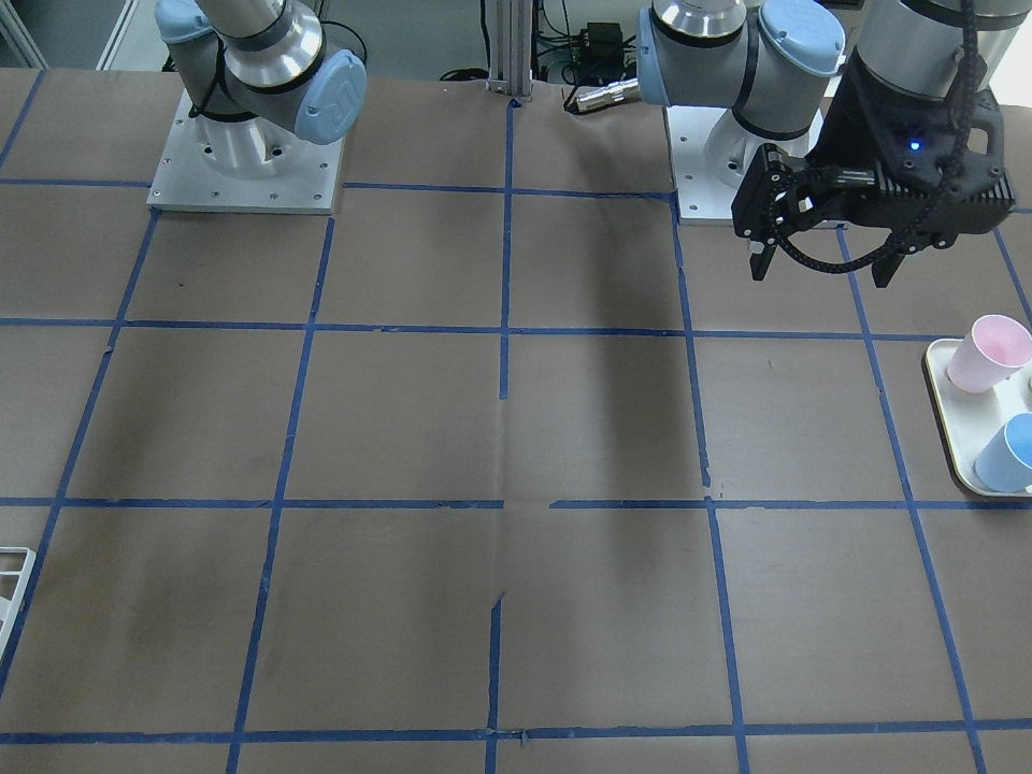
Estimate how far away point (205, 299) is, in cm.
97.4
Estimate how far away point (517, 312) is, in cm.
98.6
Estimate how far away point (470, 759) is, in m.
0.721
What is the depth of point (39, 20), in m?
2.499
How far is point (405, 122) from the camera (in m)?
1.153
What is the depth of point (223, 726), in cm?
72.4
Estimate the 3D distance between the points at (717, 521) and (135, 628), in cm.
62.9
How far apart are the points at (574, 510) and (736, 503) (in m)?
0.189
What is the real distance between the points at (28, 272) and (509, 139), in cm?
68.2
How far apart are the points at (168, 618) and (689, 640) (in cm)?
54.1
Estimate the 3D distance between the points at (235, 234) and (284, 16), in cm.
34.2
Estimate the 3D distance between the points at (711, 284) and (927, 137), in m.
0.636
